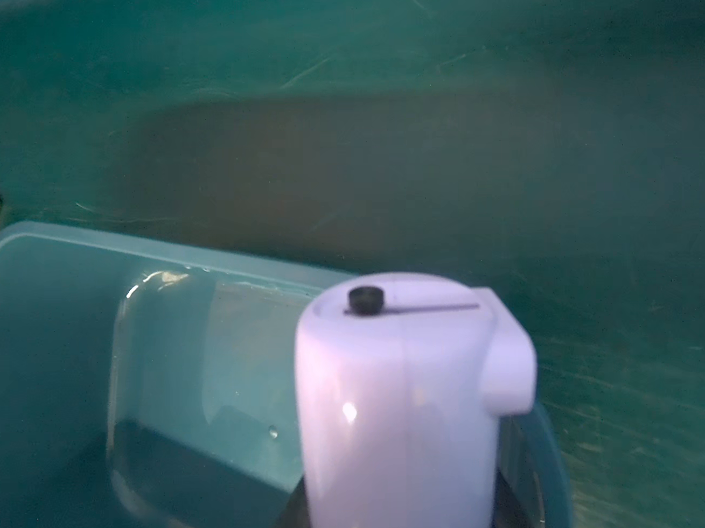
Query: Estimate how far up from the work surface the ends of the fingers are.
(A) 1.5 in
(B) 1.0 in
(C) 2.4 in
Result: (C) 2.4 in
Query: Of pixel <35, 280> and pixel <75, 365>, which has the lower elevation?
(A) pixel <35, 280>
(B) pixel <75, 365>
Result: (B) pixel <75, 365>
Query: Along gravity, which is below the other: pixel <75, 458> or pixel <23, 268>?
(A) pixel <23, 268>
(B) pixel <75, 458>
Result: (B) pixel <75, 458>
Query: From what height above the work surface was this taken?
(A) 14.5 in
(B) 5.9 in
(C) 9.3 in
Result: (B) 5.9 in
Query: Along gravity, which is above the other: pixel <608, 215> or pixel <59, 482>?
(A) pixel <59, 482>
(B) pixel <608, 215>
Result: (A) pixel <59, 482>
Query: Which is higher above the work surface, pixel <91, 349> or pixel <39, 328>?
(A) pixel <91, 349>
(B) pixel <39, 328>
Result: (B) pixel <39, 328>
